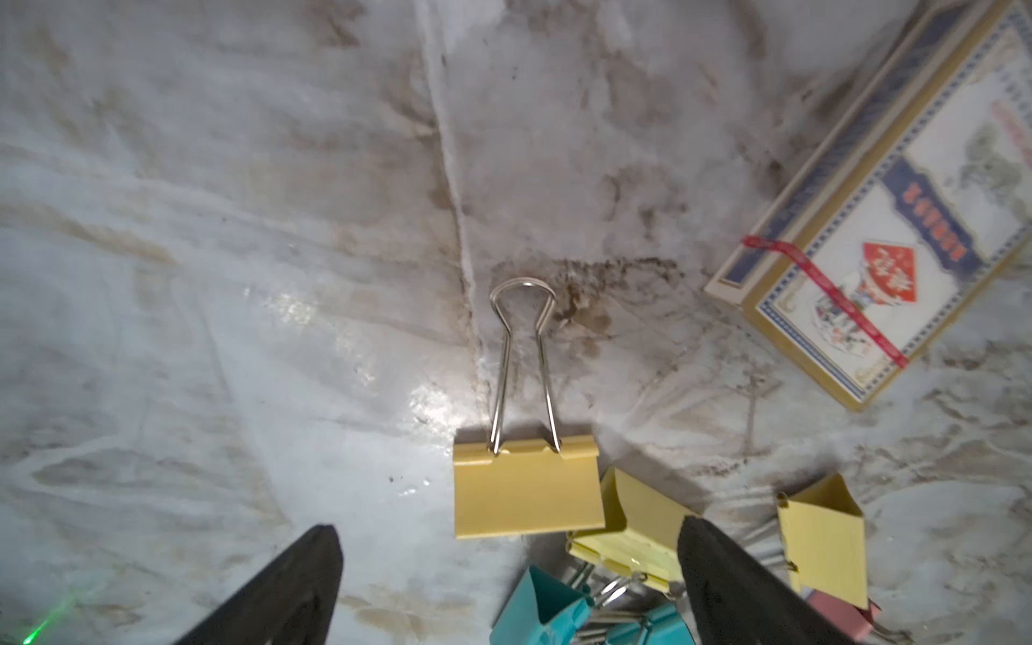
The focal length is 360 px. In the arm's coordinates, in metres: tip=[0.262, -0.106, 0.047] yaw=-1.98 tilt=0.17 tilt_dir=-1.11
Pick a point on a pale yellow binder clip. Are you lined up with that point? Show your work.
Pale yellow binder clip: at (528, 482)
Where the gripper would land: (500, 462)
Error right in the picture ~ 0.009 m
Error up in the picture ~ -0.006 m
Picture right, in the arm's axes = (cos(yaw), sin(yaw)) = (cos(-1.98), sin(-1.98)) = (-0.398, -0.917)
Picture up, in the arm's axes = (-sin(yaw), cos(yaw)) = (0.917, -0.398)
Move = error right * picture right + error up * picture up = 0.009 * (-0.398, -0.917) + (-0.006) * (0.917, -0.398) = (-0.009, -0.006) m
New position = tip + move = (0.262, -0.106) + (-0.009, -0.006) = (0.253, -0.112) m
Length of the move = sqrt((-0.009)**2 + (-0.006)**2) = 0.011 m
Lined up (within 0.02 m)? 0.011 < 0.02, so yes
